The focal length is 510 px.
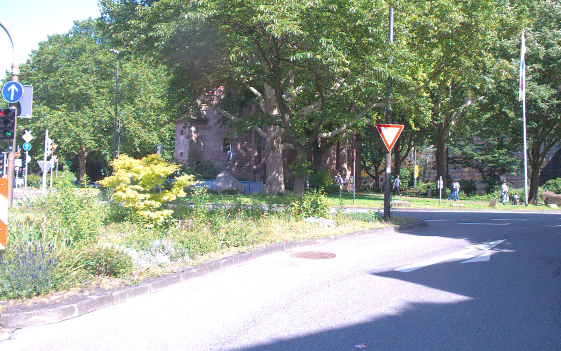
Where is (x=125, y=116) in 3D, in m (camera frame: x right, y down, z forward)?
(-20.80, -7.60, 69.67)

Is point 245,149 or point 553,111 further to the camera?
point 245,149

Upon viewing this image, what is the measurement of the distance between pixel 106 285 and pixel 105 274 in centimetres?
37

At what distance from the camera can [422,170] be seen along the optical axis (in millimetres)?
79384

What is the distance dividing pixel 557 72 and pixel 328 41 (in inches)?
1563

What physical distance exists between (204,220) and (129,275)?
176 inches

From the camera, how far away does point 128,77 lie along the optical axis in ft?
235

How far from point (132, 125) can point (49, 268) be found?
68104 millimetres

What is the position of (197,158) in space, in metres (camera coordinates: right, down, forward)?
(-8.10, -1.61, 50.88)

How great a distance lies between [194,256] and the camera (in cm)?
806

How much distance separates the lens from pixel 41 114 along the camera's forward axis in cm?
6727

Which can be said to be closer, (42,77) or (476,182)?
(42,77)

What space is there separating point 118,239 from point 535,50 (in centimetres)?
3983

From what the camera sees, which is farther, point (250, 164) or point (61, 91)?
point (61, 91)

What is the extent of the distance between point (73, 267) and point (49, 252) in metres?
0.46

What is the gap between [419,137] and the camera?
229 ft

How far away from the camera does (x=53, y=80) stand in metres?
68.1

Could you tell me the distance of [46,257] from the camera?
5.87 m

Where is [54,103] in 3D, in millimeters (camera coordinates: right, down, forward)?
(-30339, -9145, 69823)

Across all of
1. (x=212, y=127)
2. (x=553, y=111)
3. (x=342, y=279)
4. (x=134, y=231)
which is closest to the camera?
(x=342, y=279)

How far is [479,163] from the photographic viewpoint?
2982 inches

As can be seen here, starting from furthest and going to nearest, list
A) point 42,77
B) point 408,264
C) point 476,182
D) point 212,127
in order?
point 476,182, point 42,77, point 212,127, point 408,264

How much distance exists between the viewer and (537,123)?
46.3 m
